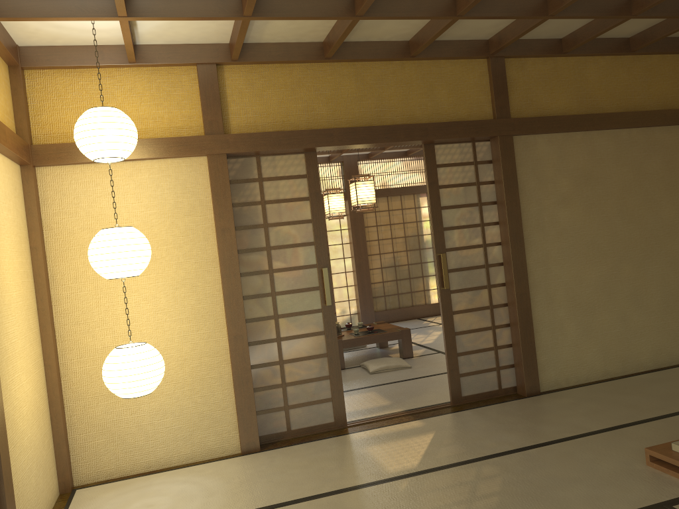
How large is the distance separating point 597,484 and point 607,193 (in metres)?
2.97

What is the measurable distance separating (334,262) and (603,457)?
7027 mm

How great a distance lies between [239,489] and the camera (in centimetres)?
369

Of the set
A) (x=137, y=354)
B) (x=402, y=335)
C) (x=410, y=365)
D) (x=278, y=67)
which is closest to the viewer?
(x=137, y=354)

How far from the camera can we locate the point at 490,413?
463 cm

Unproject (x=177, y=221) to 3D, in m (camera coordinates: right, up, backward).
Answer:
(-1.19, 0.24, -4.30)

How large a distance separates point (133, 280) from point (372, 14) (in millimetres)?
2459

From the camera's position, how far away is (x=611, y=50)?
527 centimetres

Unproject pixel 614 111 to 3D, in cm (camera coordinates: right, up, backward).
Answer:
(250, 130, -535)

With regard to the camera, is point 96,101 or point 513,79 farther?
point 513,79

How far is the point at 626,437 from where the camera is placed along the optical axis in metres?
3.83

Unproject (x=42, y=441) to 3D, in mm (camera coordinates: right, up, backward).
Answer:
(-1864, -1173, -3694)

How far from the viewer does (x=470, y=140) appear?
199 inches

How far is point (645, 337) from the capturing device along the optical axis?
5406 mm

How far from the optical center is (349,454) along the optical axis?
4086 mm

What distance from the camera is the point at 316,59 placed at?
4.53m

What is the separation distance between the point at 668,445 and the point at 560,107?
3014 millimetres

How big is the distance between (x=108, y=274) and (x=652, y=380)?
14.6ft

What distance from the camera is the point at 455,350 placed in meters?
5.02

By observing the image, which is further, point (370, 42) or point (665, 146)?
point (665, 146)

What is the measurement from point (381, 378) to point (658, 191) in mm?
3244

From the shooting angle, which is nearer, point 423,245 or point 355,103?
point 355,103

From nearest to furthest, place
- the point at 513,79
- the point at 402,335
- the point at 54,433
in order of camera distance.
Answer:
the point at 54,433, the point at 513,79, the point at 402,335
